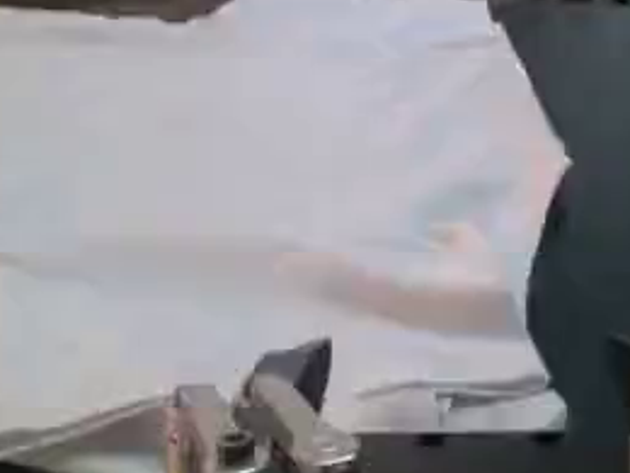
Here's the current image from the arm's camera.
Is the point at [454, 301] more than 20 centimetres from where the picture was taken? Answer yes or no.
yes
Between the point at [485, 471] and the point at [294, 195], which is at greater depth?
point at [294, 195]
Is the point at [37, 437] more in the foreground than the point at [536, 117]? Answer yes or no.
yes
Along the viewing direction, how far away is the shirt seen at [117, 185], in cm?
40.0
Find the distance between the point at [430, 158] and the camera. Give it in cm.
39.9
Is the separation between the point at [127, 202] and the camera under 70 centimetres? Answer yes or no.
yes
